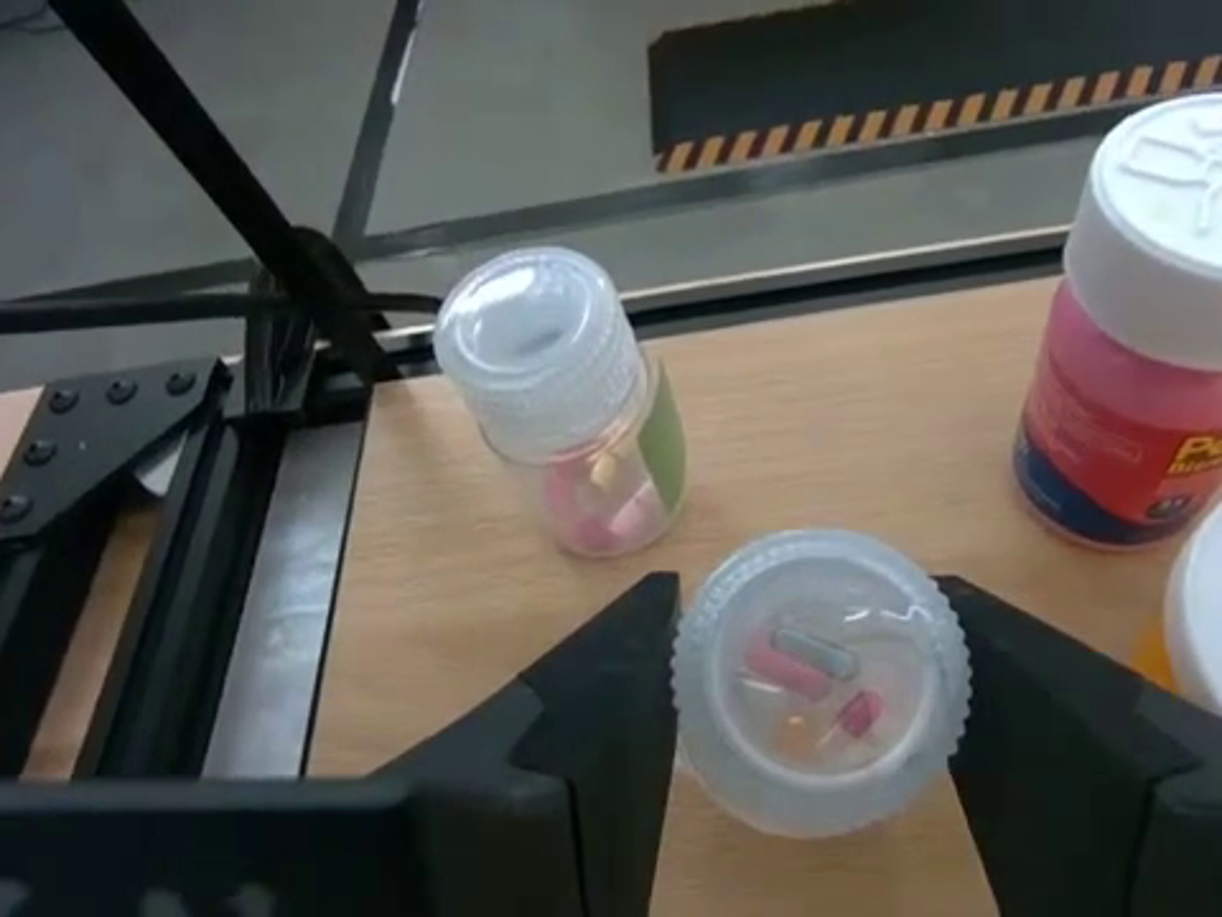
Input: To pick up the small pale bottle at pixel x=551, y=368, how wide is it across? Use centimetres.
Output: Approximately 3.3 centimetres.
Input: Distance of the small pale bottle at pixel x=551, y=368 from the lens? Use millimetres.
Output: Approximately 134 millimetres.
